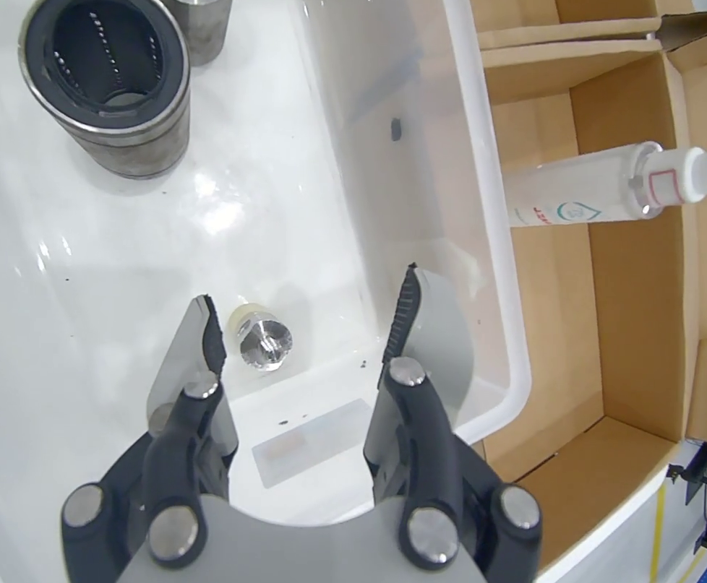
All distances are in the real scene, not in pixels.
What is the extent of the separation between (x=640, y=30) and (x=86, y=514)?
35.7 cm

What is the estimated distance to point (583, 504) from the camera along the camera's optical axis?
0.925 feet

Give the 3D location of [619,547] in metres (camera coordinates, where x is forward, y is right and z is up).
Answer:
(2.072, 1.617, -1.548)

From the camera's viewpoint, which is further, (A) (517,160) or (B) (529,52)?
(A) (517,160)

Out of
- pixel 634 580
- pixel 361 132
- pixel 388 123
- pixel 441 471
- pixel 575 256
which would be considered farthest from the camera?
pixel 634 580

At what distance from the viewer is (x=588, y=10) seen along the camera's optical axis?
0.253 m

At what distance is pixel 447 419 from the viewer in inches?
3.28

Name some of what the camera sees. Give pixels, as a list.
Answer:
- clear tub (482, 145)

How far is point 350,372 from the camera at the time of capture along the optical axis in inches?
8.76

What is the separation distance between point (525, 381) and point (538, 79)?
0.185 m

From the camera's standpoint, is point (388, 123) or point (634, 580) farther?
point (634, 580)

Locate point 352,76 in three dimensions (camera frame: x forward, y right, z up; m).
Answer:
(0.175, -0.001, 0.109)

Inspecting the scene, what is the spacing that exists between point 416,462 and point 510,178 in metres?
0.235

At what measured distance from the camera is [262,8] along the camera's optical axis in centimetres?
17.8

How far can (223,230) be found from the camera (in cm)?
18.4

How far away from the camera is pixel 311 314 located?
0.693ft

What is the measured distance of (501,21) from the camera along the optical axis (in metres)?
0.248

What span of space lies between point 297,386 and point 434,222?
124 millimetres
